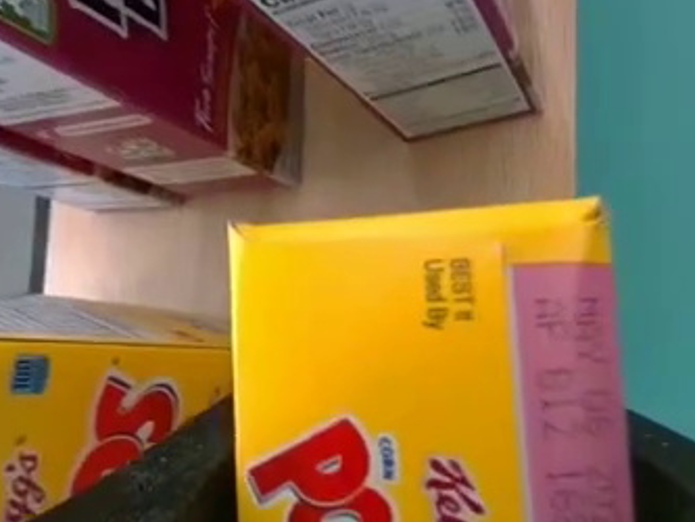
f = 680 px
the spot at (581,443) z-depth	68 millimetres.
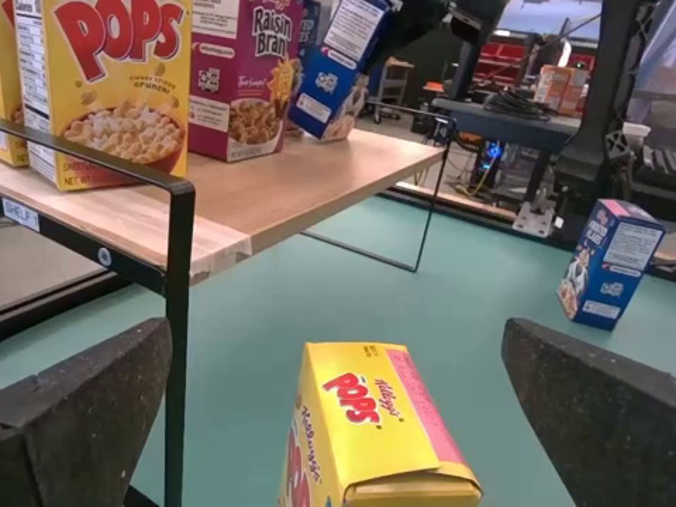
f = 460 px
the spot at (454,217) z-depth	799 millimetres.
